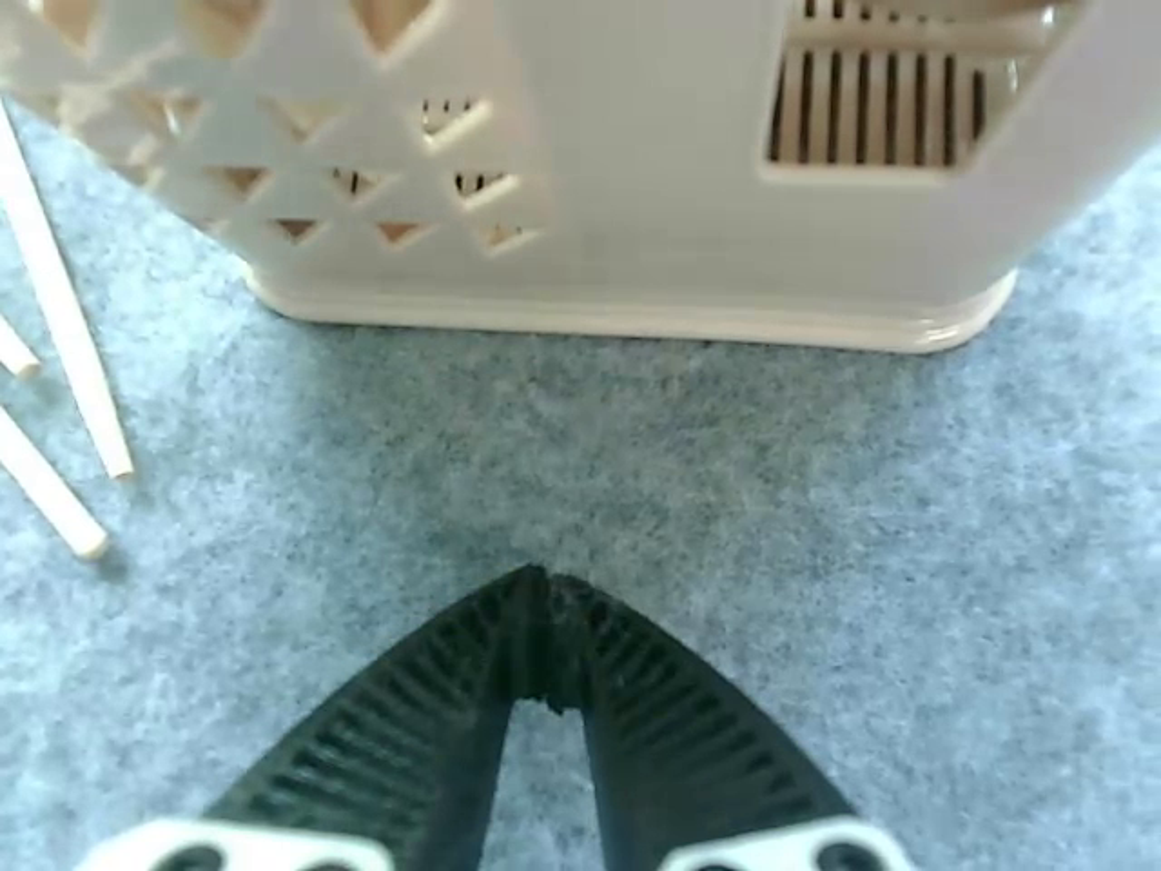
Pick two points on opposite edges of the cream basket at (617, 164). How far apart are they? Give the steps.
Physical span ≈ 12.4 cm
Opposite edges: (120, 176), (1118, 176)
Apparent span = 1118 - 120 = 998 px
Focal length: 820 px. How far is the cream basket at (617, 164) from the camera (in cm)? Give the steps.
Distance = focal length * physical span / apparent span = 820 * 12.4 / 998 = 10.2 cm
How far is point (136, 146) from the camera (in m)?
0.102
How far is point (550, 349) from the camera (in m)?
0.152
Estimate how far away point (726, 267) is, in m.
0.123
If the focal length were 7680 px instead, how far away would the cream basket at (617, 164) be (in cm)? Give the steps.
Distance = focal length * physical span / apparent span = 7680 * 12.4 / 998 = 95.4 cm
